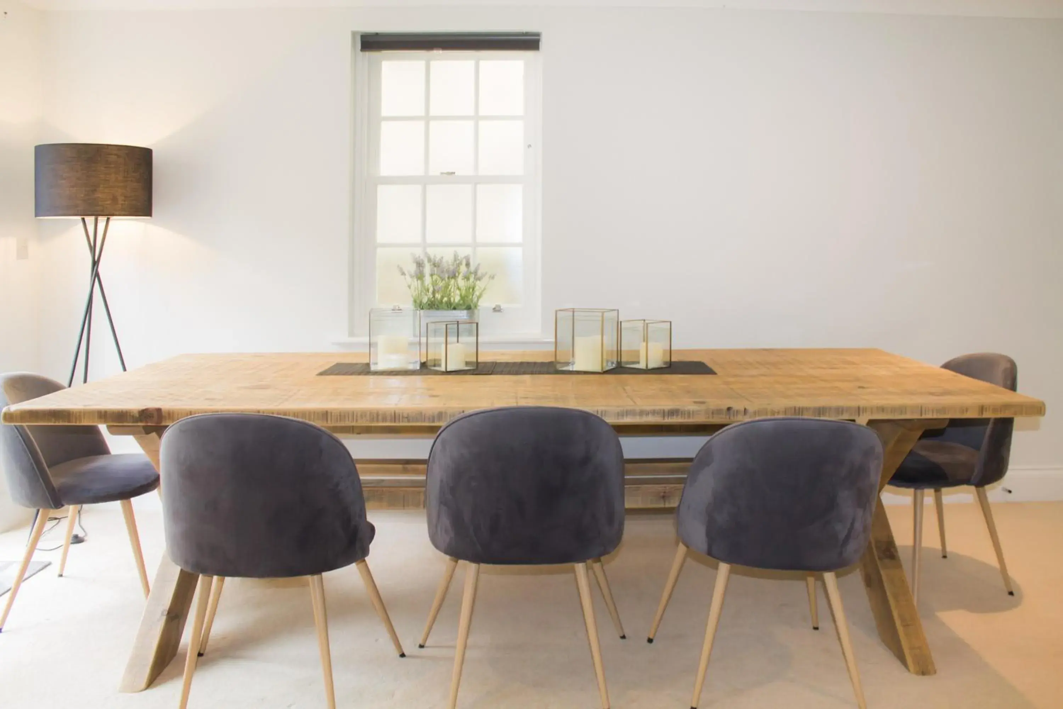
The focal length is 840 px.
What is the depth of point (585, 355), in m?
2.971
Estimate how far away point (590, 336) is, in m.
3.021
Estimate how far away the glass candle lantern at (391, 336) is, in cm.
305.1
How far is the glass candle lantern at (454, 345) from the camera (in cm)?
304.7
